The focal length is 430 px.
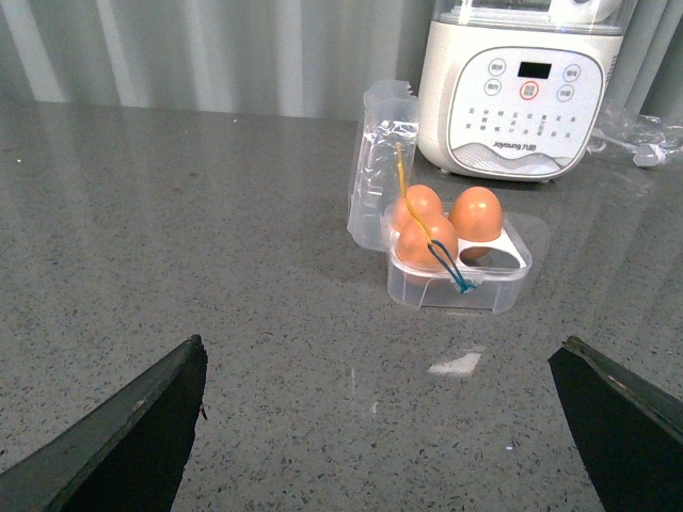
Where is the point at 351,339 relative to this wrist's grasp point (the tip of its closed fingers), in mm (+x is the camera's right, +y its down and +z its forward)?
(-2, 28, 172)

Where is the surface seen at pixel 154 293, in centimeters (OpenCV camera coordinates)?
(-13.4, 2.2, 30.4)

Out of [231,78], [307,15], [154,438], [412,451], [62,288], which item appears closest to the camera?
[154,438]

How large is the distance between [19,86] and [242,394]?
2.663 ft

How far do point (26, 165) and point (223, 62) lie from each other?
13.79 inches

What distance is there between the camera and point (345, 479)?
0.641 feet

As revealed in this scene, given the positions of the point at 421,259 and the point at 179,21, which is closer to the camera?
the point at 421,259

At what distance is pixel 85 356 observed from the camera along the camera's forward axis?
0.250 m

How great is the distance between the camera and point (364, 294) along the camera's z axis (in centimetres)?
31.4

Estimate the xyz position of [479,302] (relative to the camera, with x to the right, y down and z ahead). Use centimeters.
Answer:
(9.8, 2.8, 30.2)

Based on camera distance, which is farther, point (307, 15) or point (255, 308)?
point (307, 15)

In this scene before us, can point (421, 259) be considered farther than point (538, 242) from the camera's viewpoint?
No

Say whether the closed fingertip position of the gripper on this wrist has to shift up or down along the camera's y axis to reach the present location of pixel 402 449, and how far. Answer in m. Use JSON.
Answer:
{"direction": "down", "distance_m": 0.071}

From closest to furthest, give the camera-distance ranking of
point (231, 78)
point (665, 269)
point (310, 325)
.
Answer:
point (310, 325)
point (665, 269)
point (231, 78)

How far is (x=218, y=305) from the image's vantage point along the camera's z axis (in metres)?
0.297

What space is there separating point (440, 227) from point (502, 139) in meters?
0.241

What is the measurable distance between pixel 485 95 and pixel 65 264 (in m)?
0.423

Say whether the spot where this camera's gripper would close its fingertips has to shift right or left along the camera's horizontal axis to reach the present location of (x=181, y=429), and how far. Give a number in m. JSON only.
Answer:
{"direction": "left", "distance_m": 0.042}

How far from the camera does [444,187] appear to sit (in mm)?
501

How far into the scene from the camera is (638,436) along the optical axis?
0.076 metres

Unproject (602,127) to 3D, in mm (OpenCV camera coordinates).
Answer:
(404, -209, 653)

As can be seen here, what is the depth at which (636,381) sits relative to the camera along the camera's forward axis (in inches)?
3.22

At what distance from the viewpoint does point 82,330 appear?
10.60 inches

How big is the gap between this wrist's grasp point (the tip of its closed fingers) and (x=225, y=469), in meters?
0.136

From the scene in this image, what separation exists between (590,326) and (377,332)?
6.04 inches

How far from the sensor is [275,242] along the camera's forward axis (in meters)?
0.374

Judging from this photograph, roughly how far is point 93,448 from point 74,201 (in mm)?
437
